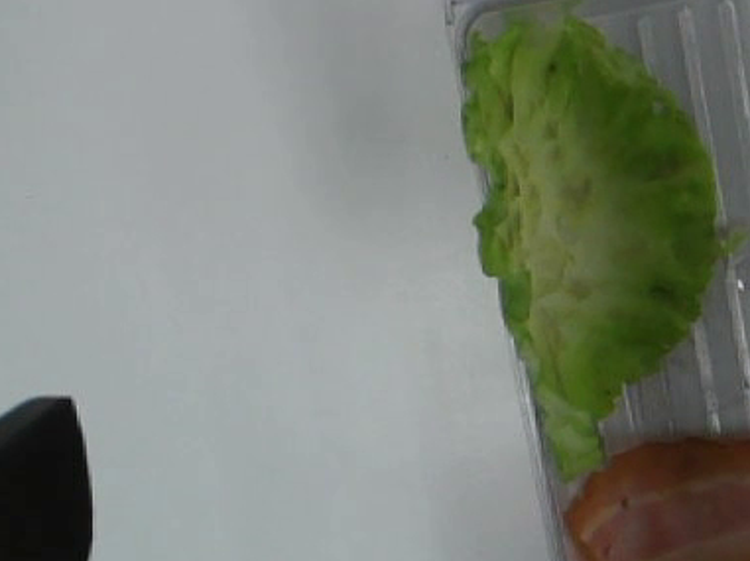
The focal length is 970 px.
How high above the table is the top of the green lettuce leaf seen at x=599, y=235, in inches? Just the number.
3.1

